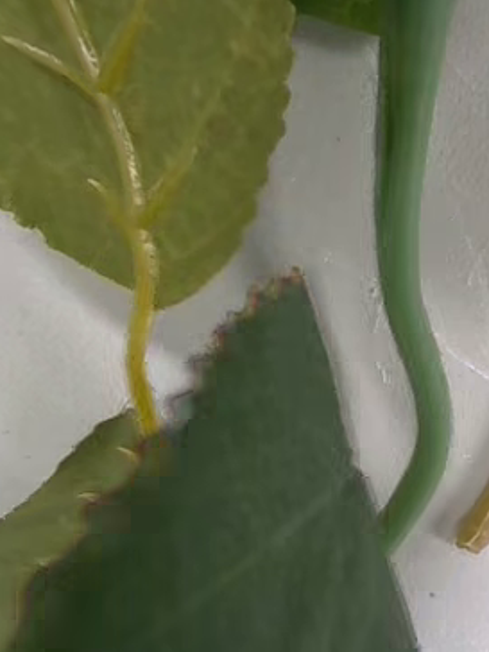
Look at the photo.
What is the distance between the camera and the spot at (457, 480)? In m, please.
0.096 metres

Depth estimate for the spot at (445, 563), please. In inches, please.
3.9 inches

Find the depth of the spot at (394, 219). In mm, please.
73 millimetres

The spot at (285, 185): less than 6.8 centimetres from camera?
No

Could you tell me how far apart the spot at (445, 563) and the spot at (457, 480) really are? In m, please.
0.012 metres

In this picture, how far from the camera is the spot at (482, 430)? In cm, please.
9.4 centimetres

